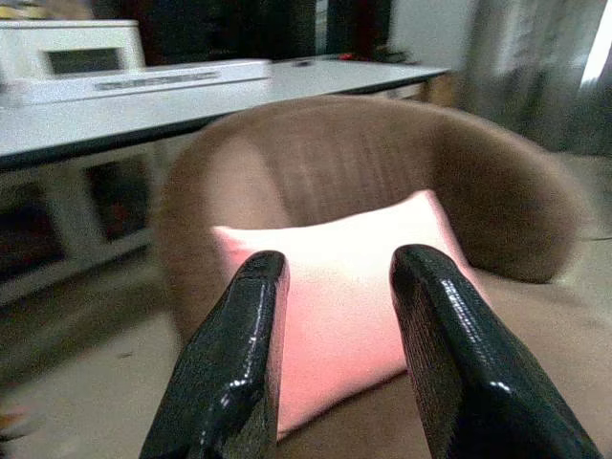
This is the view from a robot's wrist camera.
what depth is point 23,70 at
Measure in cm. 105.7 cm
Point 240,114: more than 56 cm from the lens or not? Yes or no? Yes
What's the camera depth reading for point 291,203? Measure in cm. 74.8 cm
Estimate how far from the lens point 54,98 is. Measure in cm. 89.4 cm
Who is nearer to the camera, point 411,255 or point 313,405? Point 411,255
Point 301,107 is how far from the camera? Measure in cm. 82.9 cm
